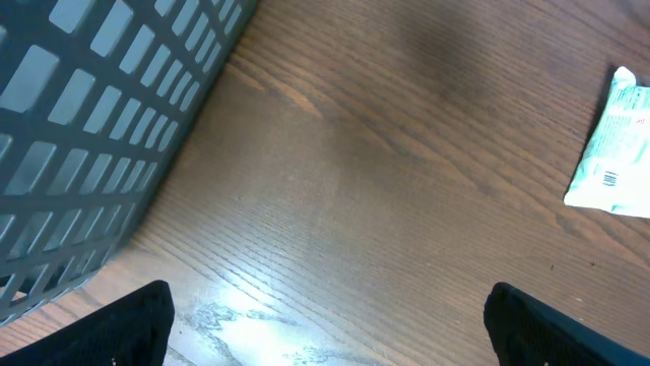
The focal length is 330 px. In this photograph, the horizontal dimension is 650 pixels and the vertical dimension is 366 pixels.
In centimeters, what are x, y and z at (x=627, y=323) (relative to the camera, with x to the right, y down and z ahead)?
(28.2, 13.2, 30.8)

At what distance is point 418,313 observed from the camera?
12.10 inches

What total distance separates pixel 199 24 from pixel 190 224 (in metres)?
0.176

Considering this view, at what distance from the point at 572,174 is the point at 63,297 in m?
0.497

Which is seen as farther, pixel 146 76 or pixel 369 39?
pixel 369 39

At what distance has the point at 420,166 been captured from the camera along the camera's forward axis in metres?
0.314

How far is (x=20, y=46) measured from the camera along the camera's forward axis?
0.114 m

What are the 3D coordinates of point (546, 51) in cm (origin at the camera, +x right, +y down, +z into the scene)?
(21.6, -13.1, 32.1)

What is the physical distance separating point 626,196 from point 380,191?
0.775 feet

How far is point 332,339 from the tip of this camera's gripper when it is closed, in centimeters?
23.7

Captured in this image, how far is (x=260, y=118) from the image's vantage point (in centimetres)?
31.6

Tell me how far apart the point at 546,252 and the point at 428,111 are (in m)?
0.176

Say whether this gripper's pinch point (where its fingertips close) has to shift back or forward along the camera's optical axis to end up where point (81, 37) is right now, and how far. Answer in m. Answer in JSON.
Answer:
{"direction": "forward", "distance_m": 0.039}

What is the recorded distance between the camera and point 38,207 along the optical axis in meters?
0.160

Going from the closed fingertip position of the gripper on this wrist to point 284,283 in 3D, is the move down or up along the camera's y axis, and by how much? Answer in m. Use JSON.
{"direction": "down", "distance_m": 0.059}

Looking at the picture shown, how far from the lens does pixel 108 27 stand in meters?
0.146

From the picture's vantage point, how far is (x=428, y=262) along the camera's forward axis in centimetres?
31.0

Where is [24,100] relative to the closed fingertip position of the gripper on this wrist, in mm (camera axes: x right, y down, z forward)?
(-115, -66, 30)

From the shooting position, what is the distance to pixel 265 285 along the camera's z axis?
30.8 cm

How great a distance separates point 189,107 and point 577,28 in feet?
1.237

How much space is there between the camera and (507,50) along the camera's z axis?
32.1cm

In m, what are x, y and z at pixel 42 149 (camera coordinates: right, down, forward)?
(-0.126, -0.015, 0.144)

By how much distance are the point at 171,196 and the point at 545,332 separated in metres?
0.311

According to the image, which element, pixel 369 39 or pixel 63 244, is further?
pixel 369 39

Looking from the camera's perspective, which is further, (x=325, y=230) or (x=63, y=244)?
(x=325, y=230)
